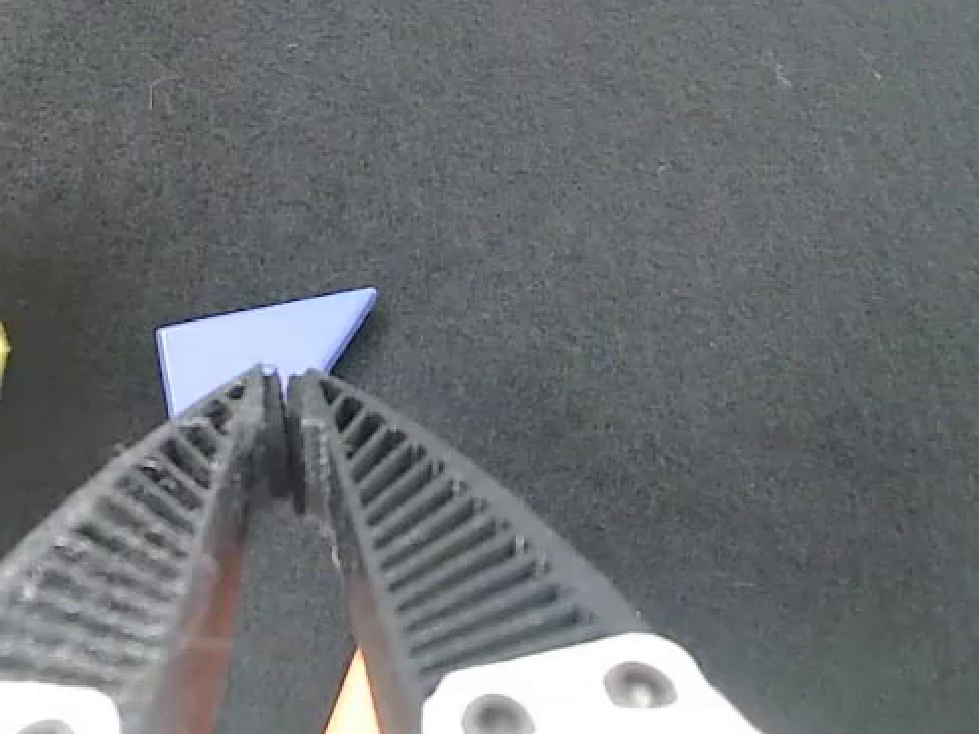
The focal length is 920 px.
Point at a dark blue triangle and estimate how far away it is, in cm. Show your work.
Pixel: (278, 332)
Edge pixels: (161, 372), (354, 334)
Size in pixels = √((354 - 161)² + (372 - 334)²) = 197 px
Actual size ≈ 4.0 cm
Distance = focal length · actual size / size in pixels = 920 · 4.0 / 197 = 18.7 cm
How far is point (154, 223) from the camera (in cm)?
21.0
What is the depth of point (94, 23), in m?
0.233
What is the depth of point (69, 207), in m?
0.210
